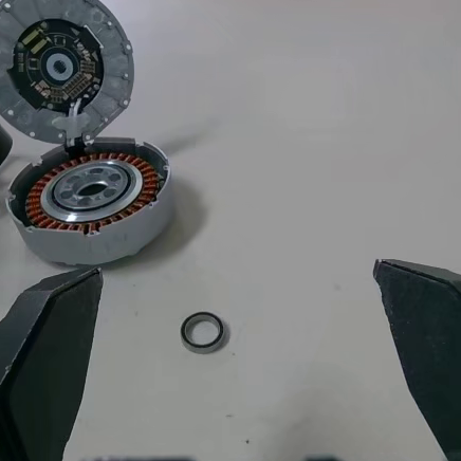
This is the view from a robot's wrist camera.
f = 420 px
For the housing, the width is 9.1 centimeters.
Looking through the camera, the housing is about 21.6 centimeters away.
